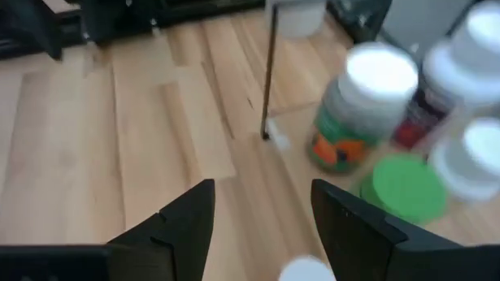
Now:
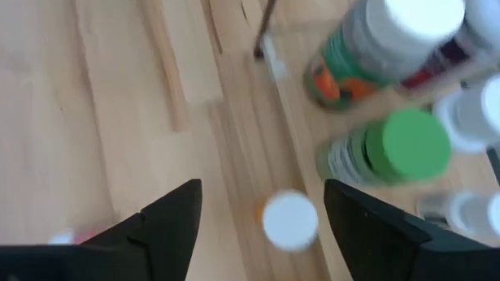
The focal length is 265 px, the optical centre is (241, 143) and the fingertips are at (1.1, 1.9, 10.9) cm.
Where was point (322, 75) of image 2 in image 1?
[318, 142]
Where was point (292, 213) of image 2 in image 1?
[308, 276]
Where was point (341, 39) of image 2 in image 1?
[325, 109]
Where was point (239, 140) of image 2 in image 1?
[253, 212]
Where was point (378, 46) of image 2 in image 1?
[357, 110]
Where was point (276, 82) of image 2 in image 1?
[281, 156]
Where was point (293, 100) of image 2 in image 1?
[299, 168]
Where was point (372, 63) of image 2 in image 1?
[357, 125]
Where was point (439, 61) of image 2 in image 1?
[423, 118]
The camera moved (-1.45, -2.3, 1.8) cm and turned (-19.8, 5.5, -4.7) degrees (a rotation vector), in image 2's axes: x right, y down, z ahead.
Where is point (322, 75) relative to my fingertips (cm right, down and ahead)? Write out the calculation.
Match in image 1: (318, 142)
Lens distortion: small
Without the rotation = (318, 142) rotated by (19.8, -5.5, 4.7) degrees = (298, 53)
Parallax in x = 298 - 322 = -24 px
Pixels from centre = 298 - 241 = 57 px
Depth = (focal length · move right - pixels from centre · move ahead) / parallax = (265 · (-1.45) - 57 · 1.8) / (-24) = (-384.25 - 102.6) / (-24) = -486.85 / (-24) = 20.3 cm
Right of the camera = (x - centre x) · depth / focal length = (322 - 241) · 20.3 / 265 = 6.2 cm
Down from the camera = (y - centre y) · depth / focal length = (75 - 143) · 20.3 / 265 = -5.2 cm
Offset = (right, down, depth) - fingertips = (6.2, -5.2, 20.3) - (1.1, 1.9, 10.9) = (5.1, -7.1, 9.4) cm
Between the fingers? no
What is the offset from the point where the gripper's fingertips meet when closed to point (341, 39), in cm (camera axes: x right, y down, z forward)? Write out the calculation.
Match in image 1: (325, 109)
Lens distortion: small
Without the rotation = (325, 109) rotated by (19.8, -5.5, 4.7) degrees = (312, 17)
Parallax in x = 312 - 341 = -29 px
Pixels from centre = 312 - 241 = 71 px
Depth = (focal length · move right - pixels from centre · move ahead) / parallax = (265 · (-1.45) - 71 · 1.8) / (-29) = (-384.25 - 127.8) / (-29) = -512.05 / (-29) = 17.7 cm
Right of the camera ≈ 6.7 cm
Down from the camera ≈ -7.1 cm
Offset = (right, down, depth) - fingertips = (6.7, -7.1, 17.7) - (1.1, 1.9, 10.9) = (5.6, -9.0, 6.8) cm
Between the fingers? no
